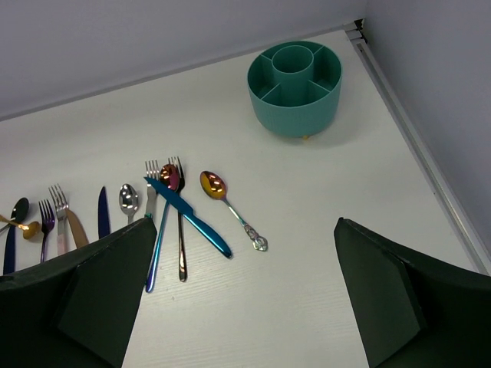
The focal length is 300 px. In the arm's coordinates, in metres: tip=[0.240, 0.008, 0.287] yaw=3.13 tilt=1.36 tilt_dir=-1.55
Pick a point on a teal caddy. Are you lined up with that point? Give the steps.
Teal caddy: at (295, 116)
Spot straight below the gripper: (284, 302)
Offset right in the image ≈ 0.038 m
Offset up in the image ≈ 0.257 m
Image right, in the arm's axes = (cos(yaw), sin(yaw)) = (cos(3.13), sin(3.13)) = (-1.000, 0.012)
Image up, in the arm's axes = (-sin(yaw), cos(yaw)) = (-0.012, -1.000)
Move = offset right * image right + offset up * image up = 0.038 * (-1.000, 0.012) + 0.257 * (-0.012, -1.000) = (-0.041, -0.257) m
New position = tip + move = (0.240, 0.008) + (-0.041, -0.257) = (0.199, -0.249) m
Distance to move = sqrt((-0.041)^2 + (-0.257)^2) = 0.260 m
Lined up (within 0.02 m)? 0.260 >= 0.02, so no
